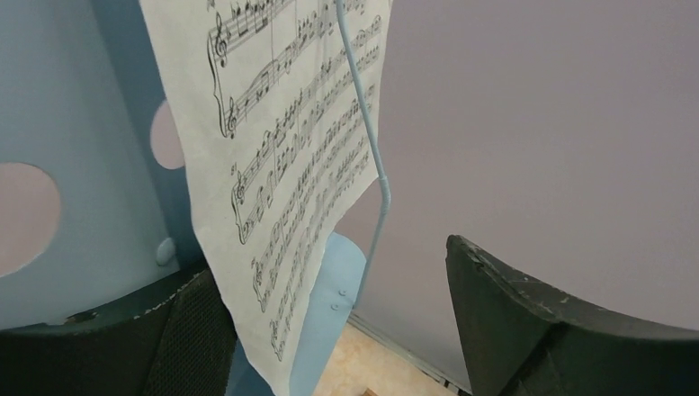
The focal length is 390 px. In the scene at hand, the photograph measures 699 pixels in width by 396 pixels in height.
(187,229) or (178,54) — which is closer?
(178,54)

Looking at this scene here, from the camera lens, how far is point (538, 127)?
54.6cm

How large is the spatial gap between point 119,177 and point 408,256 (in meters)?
0.70

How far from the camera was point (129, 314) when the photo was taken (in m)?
0.07

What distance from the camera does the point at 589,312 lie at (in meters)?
0.08

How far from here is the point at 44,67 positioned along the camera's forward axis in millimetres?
60

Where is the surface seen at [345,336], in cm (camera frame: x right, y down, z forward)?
(-0.9, 27.8, 78.5)

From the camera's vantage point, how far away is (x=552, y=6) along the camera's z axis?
477 millimetres

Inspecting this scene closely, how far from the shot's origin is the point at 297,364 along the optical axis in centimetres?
20.4

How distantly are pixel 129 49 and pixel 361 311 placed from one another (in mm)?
820

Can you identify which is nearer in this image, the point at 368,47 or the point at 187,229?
the point at 187,229

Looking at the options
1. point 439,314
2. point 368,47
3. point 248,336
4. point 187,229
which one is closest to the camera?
point 187,229

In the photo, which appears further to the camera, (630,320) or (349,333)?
(349,333)

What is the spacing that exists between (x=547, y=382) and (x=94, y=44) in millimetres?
103

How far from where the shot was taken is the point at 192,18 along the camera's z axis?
0.08m

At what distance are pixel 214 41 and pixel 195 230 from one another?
0.04m

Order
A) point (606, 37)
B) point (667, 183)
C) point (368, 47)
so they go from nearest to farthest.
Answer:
point (368, 47)
point (606, 37)
point (667, 183)

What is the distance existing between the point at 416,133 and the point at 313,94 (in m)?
0.48

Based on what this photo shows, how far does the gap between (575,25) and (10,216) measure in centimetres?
57.4

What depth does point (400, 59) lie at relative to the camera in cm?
59.2

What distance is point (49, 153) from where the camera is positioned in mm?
65

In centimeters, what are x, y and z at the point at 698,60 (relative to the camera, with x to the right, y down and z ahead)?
(40.0, -15.7, 44.1)

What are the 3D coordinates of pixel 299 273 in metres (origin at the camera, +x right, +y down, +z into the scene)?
(-0.027, 0.040, 0.209)
